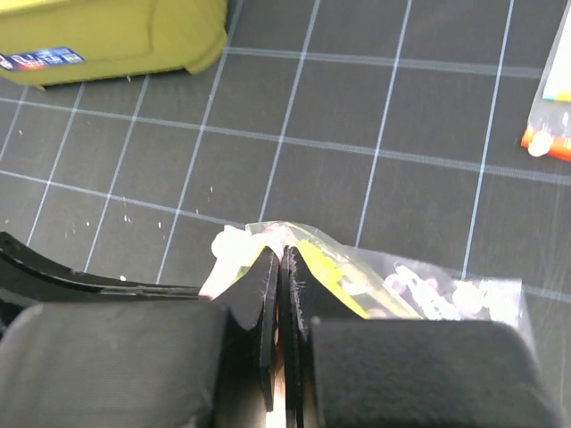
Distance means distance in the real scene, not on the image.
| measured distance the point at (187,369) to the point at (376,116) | 0.381 m |
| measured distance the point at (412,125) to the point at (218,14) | 0.255 m |
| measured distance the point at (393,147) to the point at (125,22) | 0.299 m |
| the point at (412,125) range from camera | 0.370 m |
